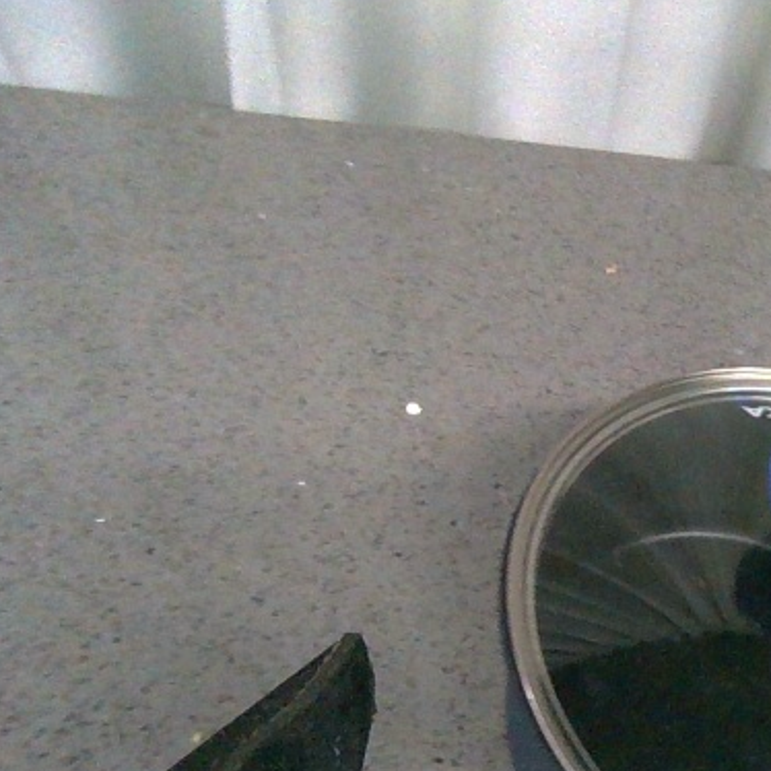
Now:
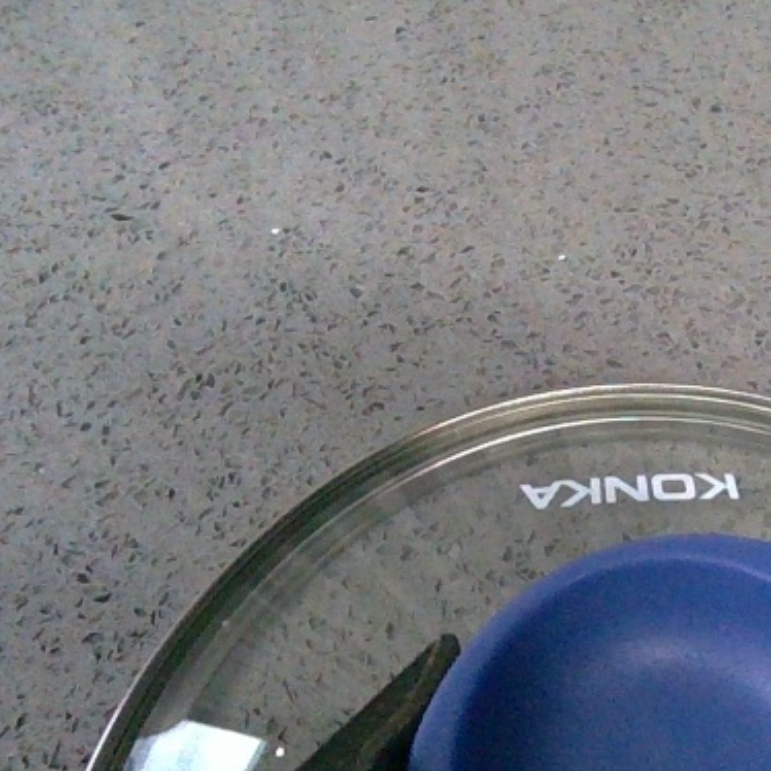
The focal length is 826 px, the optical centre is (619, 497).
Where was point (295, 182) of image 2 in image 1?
out of view
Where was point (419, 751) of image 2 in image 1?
on the gripper
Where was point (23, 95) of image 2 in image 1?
out of view
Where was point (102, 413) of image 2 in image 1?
out of view
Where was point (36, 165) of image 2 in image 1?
out of view
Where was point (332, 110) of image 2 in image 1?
out of view
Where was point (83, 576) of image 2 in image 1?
out of view
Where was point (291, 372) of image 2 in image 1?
out of view
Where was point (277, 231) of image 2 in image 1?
out of view
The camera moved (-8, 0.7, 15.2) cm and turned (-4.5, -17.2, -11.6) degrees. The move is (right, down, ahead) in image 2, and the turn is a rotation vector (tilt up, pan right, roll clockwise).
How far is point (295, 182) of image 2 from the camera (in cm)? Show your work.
Same point in image 1: out of view, so can't triangulate
Depth by eye: about 20.3 cm
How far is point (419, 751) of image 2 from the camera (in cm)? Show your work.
Same point in image 1: it moves with the camera, so can't triangulate
Depth by eye: about 7.7 cm
